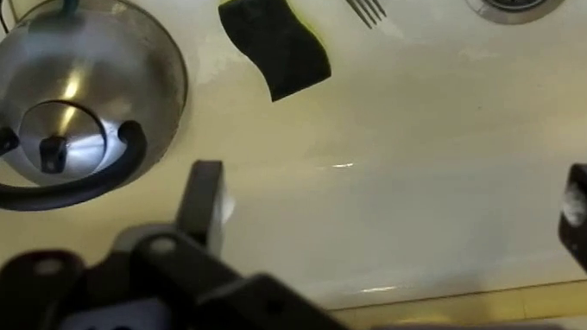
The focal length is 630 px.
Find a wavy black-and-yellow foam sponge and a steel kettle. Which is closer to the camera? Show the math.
Wavy black-and-yellow foam sponge: pixel (269, 34), depth ≈ 62.4 cm
Steel kettle: pixel (85, 73), depth ≈ 55.3 cm
Depths: 55.3 < 62.4
Closer to the camera: steel kettle
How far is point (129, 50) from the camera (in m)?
0.575
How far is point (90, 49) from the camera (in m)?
0.562
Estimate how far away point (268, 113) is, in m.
0.684
